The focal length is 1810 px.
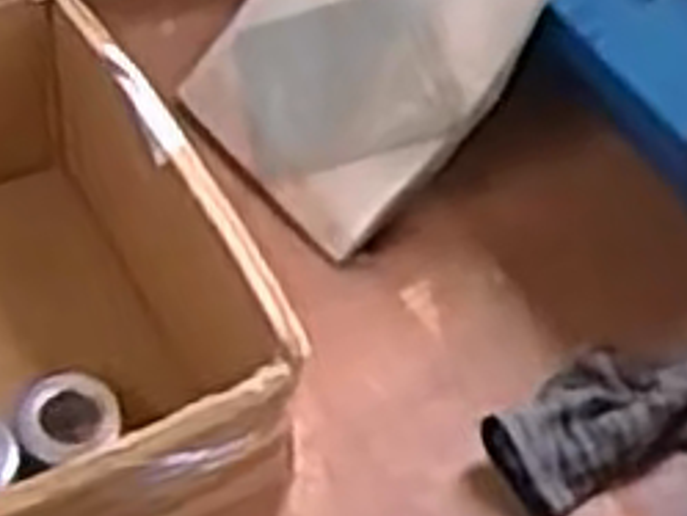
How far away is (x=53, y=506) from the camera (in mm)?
844

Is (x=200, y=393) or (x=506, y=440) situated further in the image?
(x=506, y=440)

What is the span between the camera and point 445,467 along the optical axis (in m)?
1.05

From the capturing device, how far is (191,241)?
0.93 metres

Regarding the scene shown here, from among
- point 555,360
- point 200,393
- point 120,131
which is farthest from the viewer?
point 555,360

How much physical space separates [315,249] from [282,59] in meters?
0.13

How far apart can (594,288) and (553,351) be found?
0.05m

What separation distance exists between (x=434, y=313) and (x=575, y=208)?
12.7cm

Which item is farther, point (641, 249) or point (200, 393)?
point (641, 249)

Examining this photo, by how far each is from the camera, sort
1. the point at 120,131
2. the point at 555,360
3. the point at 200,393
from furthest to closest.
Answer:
the point at 555,360, the point at 120,131, the point at 200,393

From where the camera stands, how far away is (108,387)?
1028 mm

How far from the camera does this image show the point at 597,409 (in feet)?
3.42

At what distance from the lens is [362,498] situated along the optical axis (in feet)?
3.41

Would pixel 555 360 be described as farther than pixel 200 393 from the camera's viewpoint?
Yes

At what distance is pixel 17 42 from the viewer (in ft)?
3.34

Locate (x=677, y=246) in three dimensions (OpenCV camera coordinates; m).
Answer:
(0.214, -0.007, 1.174)

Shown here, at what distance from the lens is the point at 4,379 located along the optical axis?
3.376 ft

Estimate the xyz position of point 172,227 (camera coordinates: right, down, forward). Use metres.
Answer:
(-0.089, -0.016, 0.941)

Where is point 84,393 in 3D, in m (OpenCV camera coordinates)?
(-0.147, 0.077, 1.022)

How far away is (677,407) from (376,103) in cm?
25.8

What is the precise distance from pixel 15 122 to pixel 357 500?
30.1 cm

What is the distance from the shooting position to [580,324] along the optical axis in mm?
1134

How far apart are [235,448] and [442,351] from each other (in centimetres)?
24.8
